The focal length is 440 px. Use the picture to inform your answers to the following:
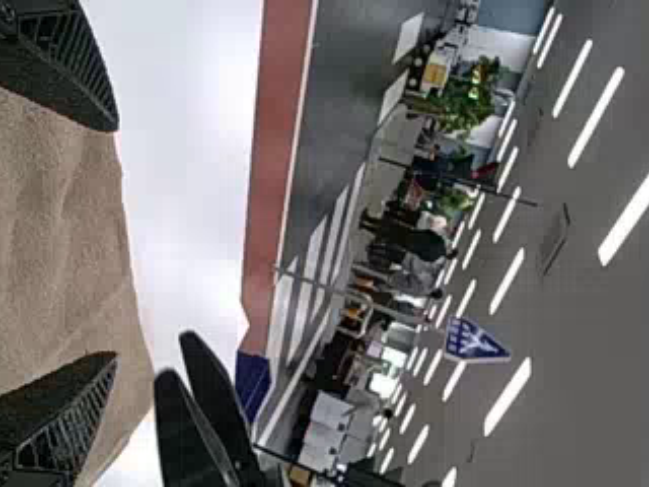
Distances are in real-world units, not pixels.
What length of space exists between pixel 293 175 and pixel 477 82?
6574 mm

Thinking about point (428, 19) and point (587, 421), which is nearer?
point (587, 421)

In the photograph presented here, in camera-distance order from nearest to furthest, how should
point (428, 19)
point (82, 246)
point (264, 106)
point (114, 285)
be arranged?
point (82, 246) → point (114, 285) → point (264, 106) → point (428, 19)

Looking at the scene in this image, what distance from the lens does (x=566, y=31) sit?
858.6 centimetres

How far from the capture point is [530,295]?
5.662m

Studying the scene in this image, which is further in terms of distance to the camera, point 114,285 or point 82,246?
point 114,285

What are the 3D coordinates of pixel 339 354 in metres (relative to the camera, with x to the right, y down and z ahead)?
(0.286, 2.226, 8.890)

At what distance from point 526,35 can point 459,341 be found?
345.89 inches

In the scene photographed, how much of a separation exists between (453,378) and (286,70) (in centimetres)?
577.2

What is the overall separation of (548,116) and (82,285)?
8.423m

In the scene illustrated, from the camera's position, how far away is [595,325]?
3.957 meters

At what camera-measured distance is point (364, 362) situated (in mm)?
9030

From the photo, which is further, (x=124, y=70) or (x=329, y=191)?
(x=329, y=191)

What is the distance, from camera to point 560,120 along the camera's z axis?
6.807 metres

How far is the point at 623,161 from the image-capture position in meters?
4.436

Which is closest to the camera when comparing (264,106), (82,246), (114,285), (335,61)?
(82,246)

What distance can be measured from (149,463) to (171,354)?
0.181 metres

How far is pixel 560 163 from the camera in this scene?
619.5cm

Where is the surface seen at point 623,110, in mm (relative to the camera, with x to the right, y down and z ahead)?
(3148, -1405, 4838)

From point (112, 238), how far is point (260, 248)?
10.246 ft

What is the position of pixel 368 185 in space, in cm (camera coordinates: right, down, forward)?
(66.1, -89.8, 690.7)

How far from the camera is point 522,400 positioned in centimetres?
484.9

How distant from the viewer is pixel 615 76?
5328 mm
